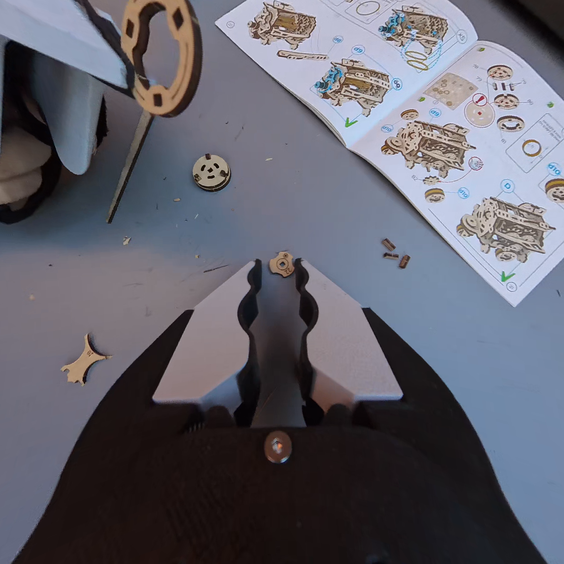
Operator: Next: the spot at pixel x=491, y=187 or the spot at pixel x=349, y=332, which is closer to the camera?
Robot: Should be the spot at pixel x=349, y=332.
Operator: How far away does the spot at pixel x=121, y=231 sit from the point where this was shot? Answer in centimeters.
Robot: The spot at pixel x=121, y=231 sits about 16.2 cm away.
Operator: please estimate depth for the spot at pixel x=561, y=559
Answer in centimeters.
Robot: Maybe 12.6 cm.
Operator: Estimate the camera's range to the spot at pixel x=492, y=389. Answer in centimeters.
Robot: Approximately 14.2 cm.
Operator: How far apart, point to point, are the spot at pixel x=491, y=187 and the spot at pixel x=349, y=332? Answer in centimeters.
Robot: Estimated: 16.5 cm.
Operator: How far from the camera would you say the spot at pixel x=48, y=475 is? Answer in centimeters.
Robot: About 13.5 cm.
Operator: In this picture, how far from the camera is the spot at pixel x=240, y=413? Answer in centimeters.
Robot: That's 14.0 cm.
